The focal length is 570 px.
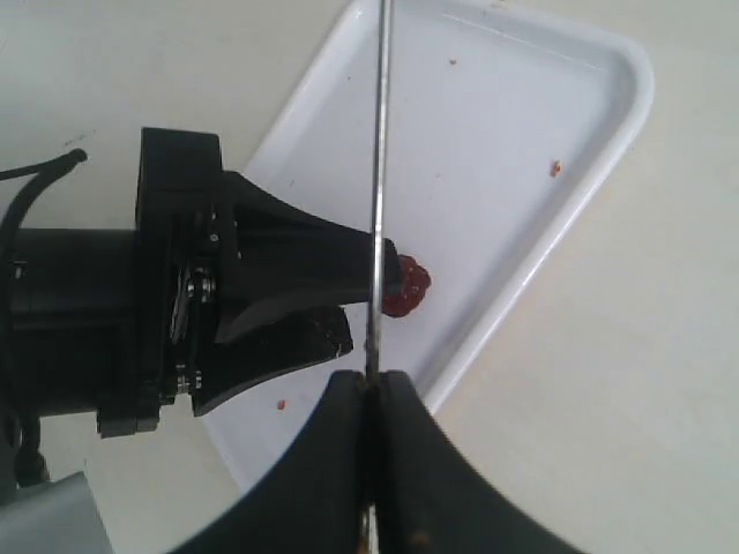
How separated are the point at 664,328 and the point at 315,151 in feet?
0.662

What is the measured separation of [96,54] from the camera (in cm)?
56.8

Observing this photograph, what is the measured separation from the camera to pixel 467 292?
0.239 m

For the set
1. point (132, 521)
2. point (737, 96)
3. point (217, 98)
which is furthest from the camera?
point (217, 98)

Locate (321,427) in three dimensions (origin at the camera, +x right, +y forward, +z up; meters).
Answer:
(-0.007, 0.092, -0.028)

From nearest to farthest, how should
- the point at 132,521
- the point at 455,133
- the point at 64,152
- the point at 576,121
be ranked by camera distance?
the point at 576,121, the point at 455,133, the point at 132,521, the point at 64,152

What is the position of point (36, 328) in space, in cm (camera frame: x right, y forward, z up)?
(-9.5, 16.4, -2.1)

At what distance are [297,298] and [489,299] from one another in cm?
8.6

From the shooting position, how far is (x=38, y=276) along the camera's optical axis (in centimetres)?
16.4

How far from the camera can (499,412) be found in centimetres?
21.8

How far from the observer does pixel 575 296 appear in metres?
0.213

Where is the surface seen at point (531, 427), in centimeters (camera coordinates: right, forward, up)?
(6.0, 21.0, -6.3)

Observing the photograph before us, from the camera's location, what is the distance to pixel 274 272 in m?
0.180

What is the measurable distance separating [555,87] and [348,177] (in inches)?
4.40

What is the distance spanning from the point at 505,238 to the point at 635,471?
3.80 inches

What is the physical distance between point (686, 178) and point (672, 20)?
0.066 m

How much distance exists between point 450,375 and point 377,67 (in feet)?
0.570

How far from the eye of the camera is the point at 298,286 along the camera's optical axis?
0.181m

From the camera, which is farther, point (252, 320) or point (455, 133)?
point (455, 133)

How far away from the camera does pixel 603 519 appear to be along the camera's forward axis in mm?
187

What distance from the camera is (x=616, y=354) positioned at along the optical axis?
19.9 centimetres

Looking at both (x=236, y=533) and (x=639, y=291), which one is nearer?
(x=236, y=533)

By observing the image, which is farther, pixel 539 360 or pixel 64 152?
pixel 64 152
